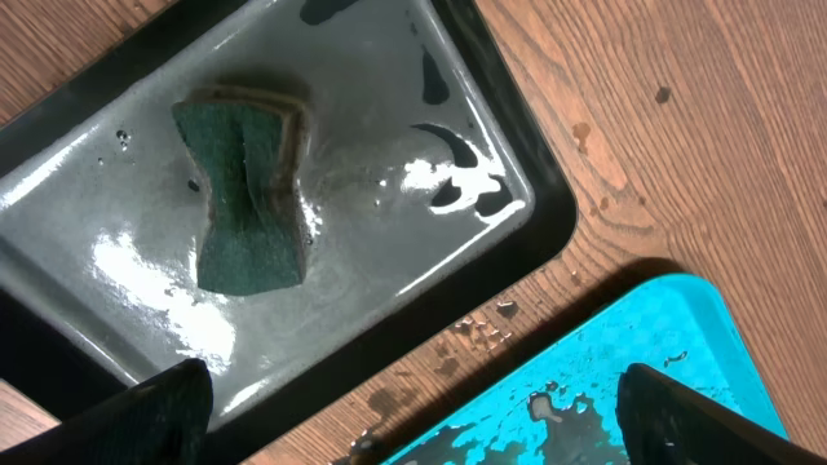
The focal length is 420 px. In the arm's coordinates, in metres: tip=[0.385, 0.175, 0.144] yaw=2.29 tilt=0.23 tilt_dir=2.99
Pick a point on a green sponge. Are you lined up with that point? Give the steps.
Green sponge: at (237, 133)
Going straight down, the gripper lands at: (367, 215)
Gap right in the image ≈ -0.056 m
Gap up in the image ≈ 0.047 m
Image right, in the arm's axes = (cos(yaw), sin(yaw)) = (cos(2.29), sin(2.29)) = (-0.659, 0.752)
Image up, in the arm's axes = (-sin(yaw), cos(yaw)) = (-0.752, -0.659)
Move = gap right × image right + gap up × image up = -0.056 × (-0.659, 0.752) + 0.047 × (-0.752, -0.659) = (0.002, -0.073) m
New position = tip + move = (0.385, 0.175) + (0.002, -0.073) = (0.387, 0.102) m
Distance to move = √(0.002² + (-0.073)²) = 0.073 m
Lined up (within 0.02 m)? 0.073 ≥ 0.02, so no
